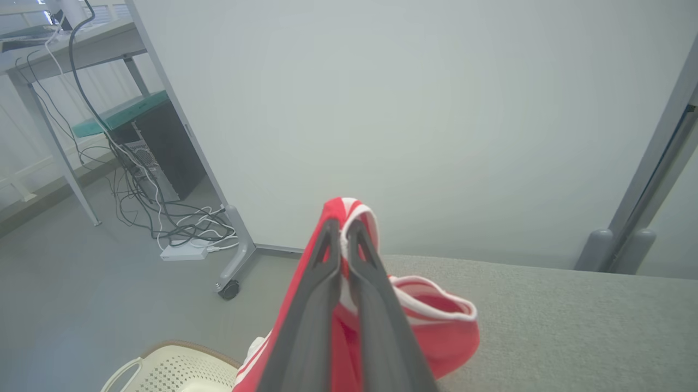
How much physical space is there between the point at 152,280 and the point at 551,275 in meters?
1.18

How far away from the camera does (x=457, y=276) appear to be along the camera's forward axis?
354 millimetres

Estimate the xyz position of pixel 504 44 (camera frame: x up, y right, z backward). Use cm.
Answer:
(25.1, 23.7, -40.3)

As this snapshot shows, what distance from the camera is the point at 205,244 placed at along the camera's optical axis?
1.05 m

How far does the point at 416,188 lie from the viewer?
60.5 cm

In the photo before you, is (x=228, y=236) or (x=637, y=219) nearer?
(x=637, y=219)

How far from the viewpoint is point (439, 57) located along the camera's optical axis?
17.31 inches

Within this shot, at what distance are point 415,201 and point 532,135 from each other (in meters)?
0.26

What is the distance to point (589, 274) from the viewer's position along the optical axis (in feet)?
1.06

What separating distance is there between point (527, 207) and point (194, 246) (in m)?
1.12

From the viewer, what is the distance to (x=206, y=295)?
0.86 m

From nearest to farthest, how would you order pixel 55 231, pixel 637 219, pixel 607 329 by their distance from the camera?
pixel 607 329 < pixel 637 219 < pixel 55 231

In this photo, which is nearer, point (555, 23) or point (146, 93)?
point (555, 23)

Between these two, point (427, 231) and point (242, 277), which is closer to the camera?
point (427, 231)

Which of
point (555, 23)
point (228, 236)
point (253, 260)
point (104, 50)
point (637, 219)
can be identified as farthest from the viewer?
point (228, 236)

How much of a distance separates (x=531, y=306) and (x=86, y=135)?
4.883 ft

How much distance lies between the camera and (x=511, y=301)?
0.30 metres

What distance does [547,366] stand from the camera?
9.47 inches

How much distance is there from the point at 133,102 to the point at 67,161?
393 millimetres

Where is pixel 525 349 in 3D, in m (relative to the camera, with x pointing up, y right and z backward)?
(-0.140, 0.172, -0.257)

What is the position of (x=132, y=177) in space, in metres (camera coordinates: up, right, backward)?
(0.155, -1.130, -1.364)

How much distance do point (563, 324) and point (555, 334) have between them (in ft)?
0.05

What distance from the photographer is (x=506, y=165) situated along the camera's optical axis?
1.692 feet
